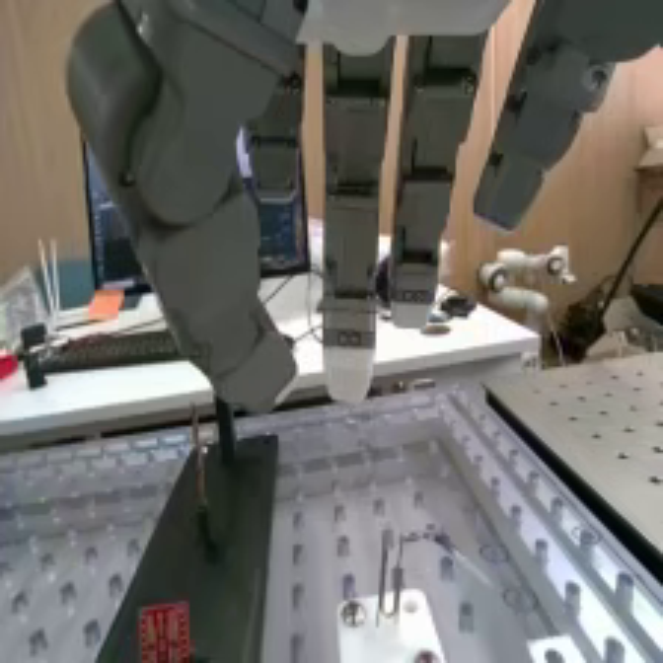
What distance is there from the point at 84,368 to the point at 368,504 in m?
0.76

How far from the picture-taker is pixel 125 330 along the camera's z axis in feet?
3.41

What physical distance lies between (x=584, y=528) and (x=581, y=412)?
0.13 meters

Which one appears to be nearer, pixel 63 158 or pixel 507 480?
pixel 507 480

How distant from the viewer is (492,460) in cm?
27.1

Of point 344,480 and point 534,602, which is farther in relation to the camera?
point 344,480

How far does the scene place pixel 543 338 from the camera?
2.69m

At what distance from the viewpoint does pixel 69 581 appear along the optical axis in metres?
0.22

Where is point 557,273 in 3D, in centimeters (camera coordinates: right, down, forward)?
(134.4, -25.7, 244.0)

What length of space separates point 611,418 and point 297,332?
0.63m

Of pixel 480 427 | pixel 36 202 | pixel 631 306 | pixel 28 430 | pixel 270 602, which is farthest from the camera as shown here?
pixel 36 202

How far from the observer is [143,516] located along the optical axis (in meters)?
0.26

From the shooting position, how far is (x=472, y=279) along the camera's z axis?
2564 millimetres

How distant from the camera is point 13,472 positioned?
327mm

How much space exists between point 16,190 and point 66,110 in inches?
18.84

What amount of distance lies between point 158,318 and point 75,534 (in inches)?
36.65

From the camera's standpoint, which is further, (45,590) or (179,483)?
(179,483)

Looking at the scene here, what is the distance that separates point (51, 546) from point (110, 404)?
423mm

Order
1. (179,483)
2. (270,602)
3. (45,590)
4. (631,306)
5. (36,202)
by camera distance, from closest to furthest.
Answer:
1. (270,602)
2. (45,590)
3. (179,483)
4. (631,306)
5. (36,202)

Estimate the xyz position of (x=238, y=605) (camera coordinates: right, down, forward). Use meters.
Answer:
(-0.044, 0.094, 0.182)

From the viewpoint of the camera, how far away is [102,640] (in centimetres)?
18.3

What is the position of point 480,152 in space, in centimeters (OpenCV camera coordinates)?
(89.8, -82.9, 249.9)

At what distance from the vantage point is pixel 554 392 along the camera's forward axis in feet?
1.15
